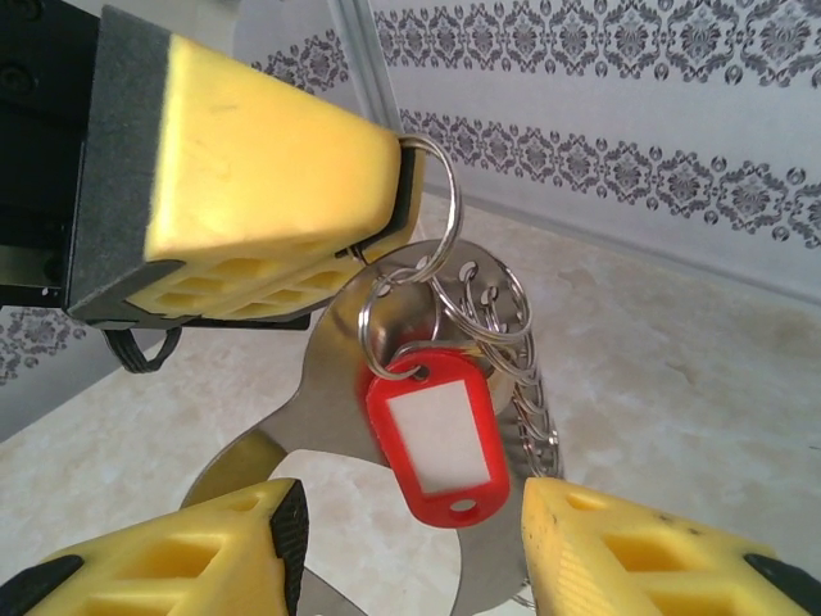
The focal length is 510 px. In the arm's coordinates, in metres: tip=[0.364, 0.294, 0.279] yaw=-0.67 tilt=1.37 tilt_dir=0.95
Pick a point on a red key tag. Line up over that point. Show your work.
Red key tag: pixel (440, 443)
Where the gripper would land: (420, 517)
Offset right in the picture ~ 0.007 m
Offset up in the picture ~ 0.007 m
Picture right, in the arm's axes = (cos(yaw), sin(yaw)) = (cos(-0.67), sin(-0.67)) = (0.784, -0.621)
Picture up, in the arm's axes = (-sin(yaw), cos(yaw)) = (0.621, 0.784)
Move = offset right * picture right + offset up * picture up = 0.007 * (0.784, -0.621) + 0.007 * (0.621, 0.784) = (0.010, 0.001) m
New position = tip + move = (0.364, 0.294) + (0.010, 0.001) = (0.374, 0.295) m
Length of the move = sqrt(0.010**2 + 0.001**2) = 0.010 m
Lined up already (within 0.02 m)? 0.010 < 0.02, so yes
